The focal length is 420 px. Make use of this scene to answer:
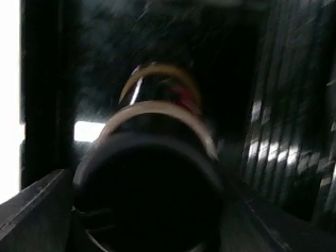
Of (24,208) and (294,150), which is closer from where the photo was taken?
(24,208)

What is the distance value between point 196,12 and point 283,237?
0.400 ft

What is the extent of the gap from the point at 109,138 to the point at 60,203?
0.105 feet

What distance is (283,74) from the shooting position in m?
0.189

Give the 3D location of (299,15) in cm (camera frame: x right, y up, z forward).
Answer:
(5.7, 4.8, 18.0)

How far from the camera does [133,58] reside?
191 millimetres

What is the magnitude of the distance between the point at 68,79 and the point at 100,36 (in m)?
0.025

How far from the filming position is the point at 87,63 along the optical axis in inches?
7.53

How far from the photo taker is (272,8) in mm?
181

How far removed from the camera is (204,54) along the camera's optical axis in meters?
0.189

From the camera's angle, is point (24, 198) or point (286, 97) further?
point (286, 97)

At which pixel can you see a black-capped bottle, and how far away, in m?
(145,196), 0.125 m

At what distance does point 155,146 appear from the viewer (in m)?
0.119

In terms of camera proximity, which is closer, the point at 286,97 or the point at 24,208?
the point at 24,208

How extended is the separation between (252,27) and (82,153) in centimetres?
10.0

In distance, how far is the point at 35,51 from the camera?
158 millimetres

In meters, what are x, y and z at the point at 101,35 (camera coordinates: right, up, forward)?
(-0.030, 0.041, 0.188)

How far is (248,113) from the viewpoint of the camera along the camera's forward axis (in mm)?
196
